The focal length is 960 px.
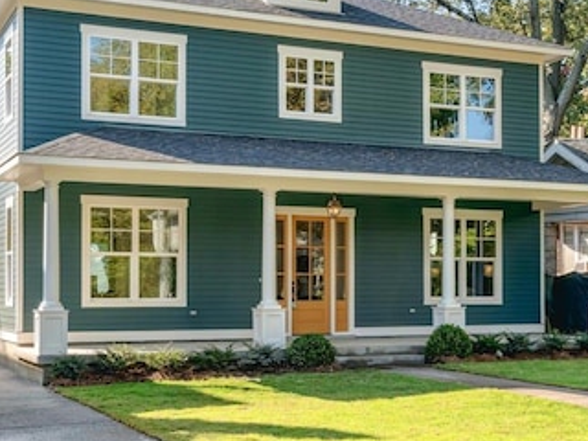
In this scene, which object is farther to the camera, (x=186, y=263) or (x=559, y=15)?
(x=559, y=15)

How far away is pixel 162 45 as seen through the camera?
16.1 metres

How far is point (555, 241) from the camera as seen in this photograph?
22241 millimetres

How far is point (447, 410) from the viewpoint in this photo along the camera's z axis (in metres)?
9.85

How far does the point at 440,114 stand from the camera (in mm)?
18444

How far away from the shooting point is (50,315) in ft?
43.6

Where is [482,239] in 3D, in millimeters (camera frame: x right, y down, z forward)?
(3660, 373, 18662)

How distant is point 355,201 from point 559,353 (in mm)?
4439

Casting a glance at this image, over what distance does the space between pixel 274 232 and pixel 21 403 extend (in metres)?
5.72

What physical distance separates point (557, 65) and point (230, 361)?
23517mm

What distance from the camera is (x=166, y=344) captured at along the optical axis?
1560cm

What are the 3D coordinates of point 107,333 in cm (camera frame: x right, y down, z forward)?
(-295, 178, 1545)

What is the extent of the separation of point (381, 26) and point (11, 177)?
7.26 m

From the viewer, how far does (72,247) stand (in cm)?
1530

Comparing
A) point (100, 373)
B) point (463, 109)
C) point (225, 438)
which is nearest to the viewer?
point (225, 438)

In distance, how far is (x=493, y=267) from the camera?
18721 millimetres

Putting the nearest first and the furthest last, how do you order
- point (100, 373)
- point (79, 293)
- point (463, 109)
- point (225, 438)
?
point (225, 438) < point (100, 373) < point (79, 293) < point (463, 109)

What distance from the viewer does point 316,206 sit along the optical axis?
17.2m

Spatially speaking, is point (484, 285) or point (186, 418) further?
point (484, 285)

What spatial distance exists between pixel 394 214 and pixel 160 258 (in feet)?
14.8

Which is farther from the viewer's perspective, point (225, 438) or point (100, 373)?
point (100, 373)

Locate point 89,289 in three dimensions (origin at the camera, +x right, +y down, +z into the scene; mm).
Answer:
(-3234, 1084, 15397)

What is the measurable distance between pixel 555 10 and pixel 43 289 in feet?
73.3
